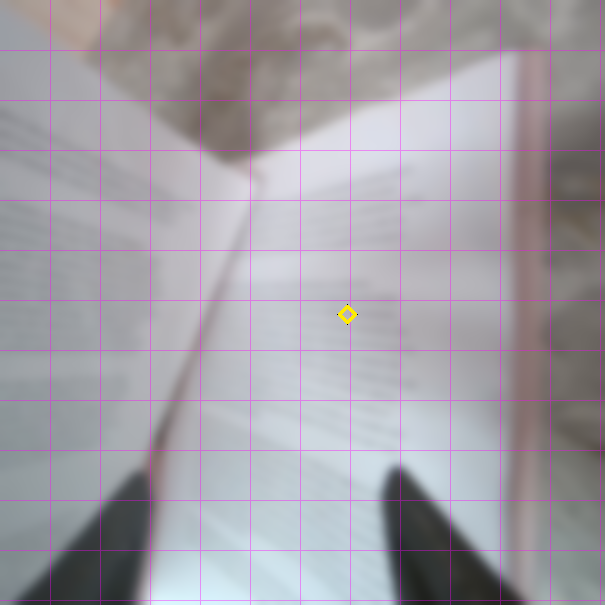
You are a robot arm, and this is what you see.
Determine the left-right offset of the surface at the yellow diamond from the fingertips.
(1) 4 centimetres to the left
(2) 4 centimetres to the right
(2)
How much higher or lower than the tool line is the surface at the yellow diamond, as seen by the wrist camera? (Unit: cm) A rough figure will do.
1 centimetre up
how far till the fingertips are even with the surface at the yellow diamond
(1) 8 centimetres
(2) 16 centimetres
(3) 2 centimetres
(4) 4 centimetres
(1)
